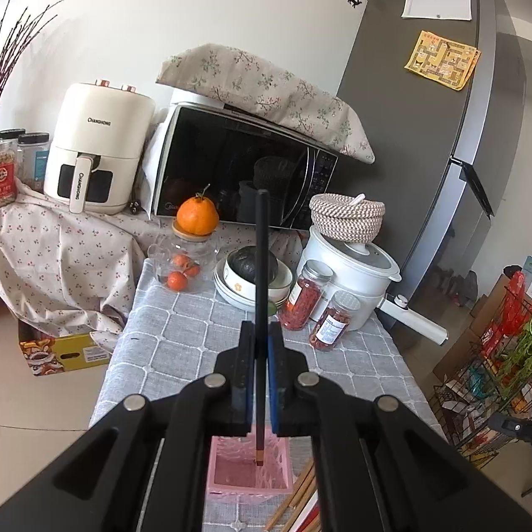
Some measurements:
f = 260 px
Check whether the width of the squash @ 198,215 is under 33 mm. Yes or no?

no

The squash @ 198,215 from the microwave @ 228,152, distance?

169 mm

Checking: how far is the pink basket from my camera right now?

232 mm

